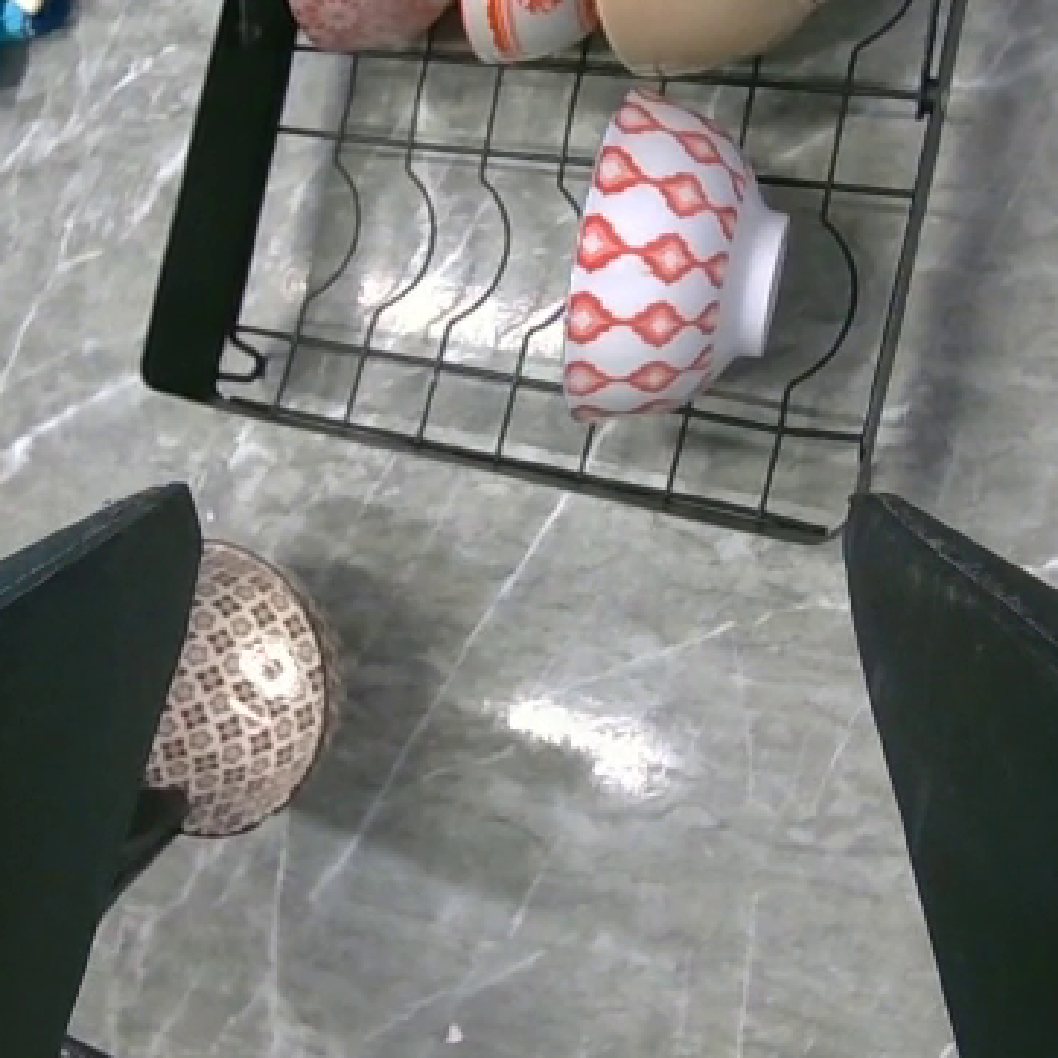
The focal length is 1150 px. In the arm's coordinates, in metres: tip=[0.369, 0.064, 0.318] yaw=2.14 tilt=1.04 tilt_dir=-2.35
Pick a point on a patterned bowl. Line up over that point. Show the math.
Patterned bowl: at (680, 260)
Where the gripper would land: (840, 513)
Error right in the image ~ -0.030 m
Error up in the image ~ 0.076 m
Image right, in the arm's axes = (cos(yaw), sin(yaw)) = (cos(2.14), sin(2.14)) = (-0.539, 0.842)
Image up, in the arm's axes = (-sin(yaw), cos(yaw)) = (-0.842, -0.539)
Move = error right * image right + error up * image up = -0.030 * (-0.539, 0.842) + 0.076 * (-0.842, -0.539) = (-0.048, -0.066) m
Target = tip + move = (0.369, 0.064) + (-0.048, -0.066) = (0.321, -0.002) m
Length of the move = sqrt((-0.048)**2 + (-0.066)**2) = 0.082 m
Lined up already (within 0.02 m)? 0.082 >= 0.02, so no
